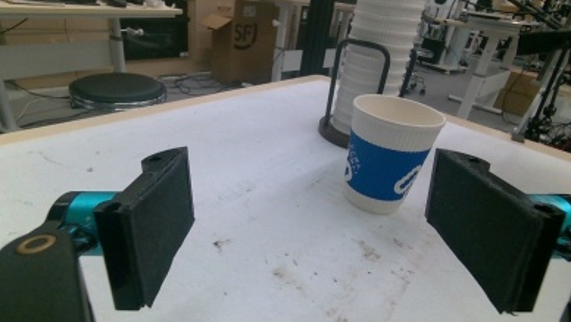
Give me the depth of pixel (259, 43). 2.71 m
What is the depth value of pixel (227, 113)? 0.46 m
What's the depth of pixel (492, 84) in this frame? 2.81 m
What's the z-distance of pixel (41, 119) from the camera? 1.76 m
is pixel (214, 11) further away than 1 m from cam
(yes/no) yes
